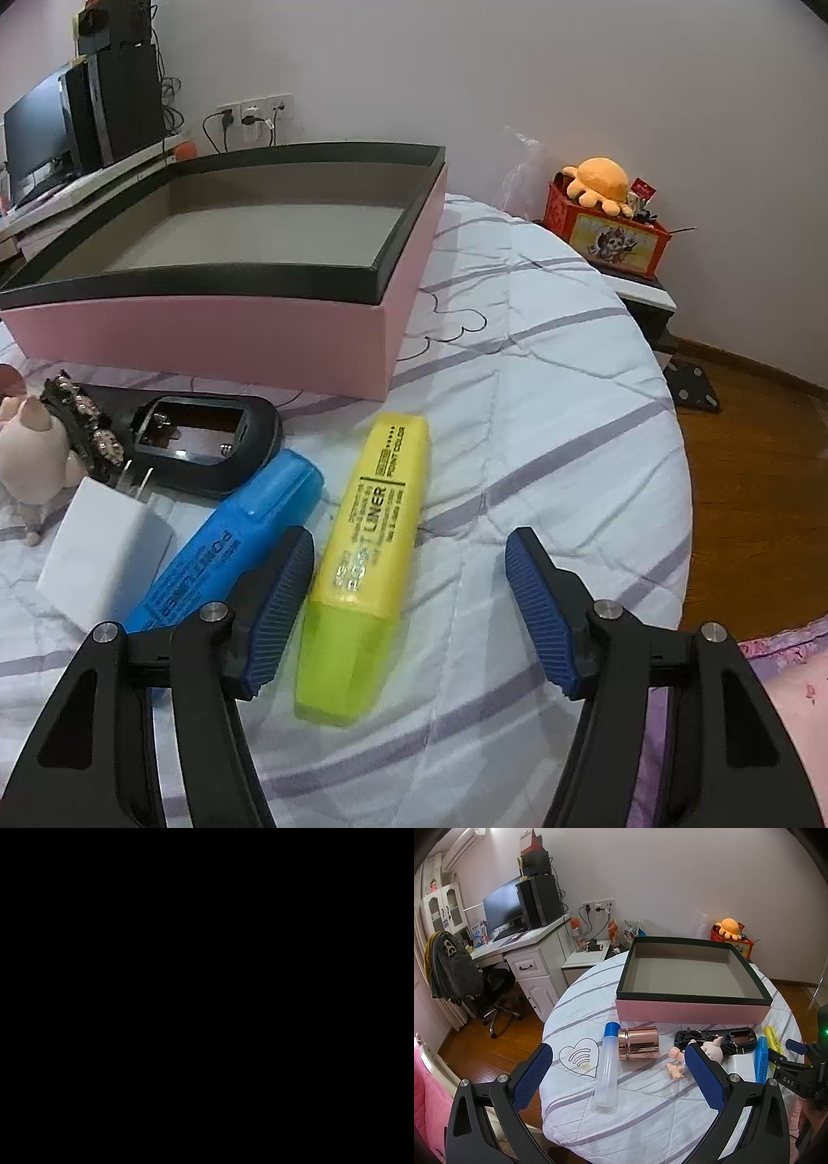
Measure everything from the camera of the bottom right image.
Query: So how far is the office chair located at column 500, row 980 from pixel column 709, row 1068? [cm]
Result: 151.3
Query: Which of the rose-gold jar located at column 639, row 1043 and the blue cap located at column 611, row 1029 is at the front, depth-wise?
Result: rose-gold jar
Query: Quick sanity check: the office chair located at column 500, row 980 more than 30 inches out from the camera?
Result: Yes
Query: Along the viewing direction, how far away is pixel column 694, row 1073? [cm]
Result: 8.6
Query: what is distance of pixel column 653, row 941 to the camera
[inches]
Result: 15.6
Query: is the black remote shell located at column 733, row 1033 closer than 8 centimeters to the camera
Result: No
